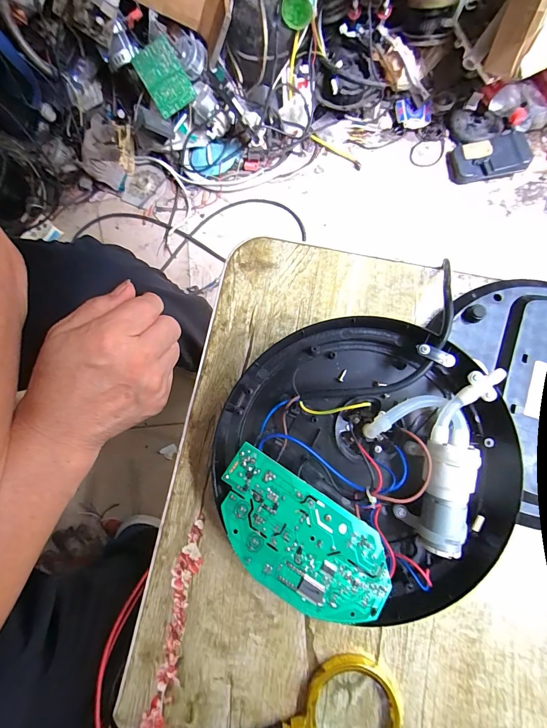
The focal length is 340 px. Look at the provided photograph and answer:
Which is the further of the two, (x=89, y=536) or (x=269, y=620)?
(x=89, y=536)

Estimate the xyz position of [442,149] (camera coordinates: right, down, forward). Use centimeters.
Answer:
(44.4, -56.3, 88.4)

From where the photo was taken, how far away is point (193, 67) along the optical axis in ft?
2.597

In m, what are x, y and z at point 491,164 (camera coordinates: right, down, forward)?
(0.538, -0.494, 0.834)

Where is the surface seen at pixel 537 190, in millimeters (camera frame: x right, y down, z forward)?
(671, -440, 856)

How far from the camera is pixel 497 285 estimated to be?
31.3 centimetres

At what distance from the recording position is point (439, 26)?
0.762m

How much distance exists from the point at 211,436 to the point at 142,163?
878 millimetres

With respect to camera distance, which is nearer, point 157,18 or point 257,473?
point 257,473

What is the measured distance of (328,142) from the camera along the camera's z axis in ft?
2.952

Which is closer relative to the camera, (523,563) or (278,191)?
(523,563)

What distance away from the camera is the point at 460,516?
233 mm

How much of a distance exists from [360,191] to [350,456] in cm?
84.0

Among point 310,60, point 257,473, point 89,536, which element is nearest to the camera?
point 257,473

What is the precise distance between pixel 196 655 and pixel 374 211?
3.158 feet

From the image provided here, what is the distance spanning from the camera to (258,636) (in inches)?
10.57

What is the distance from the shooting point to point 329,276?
1.086 feet

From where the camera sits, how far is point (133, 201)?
0.881 metres

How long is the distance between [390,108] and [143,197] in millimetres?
683

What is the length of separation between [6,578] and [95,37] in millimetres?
994

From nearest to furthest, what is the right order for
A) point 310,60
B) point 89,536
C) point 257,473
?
1. point 257,473
2. point 89,536
3. point 310,60

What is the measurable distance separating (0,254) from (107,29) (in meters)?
0.805

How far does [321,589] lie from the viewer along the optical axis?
0.238 metres
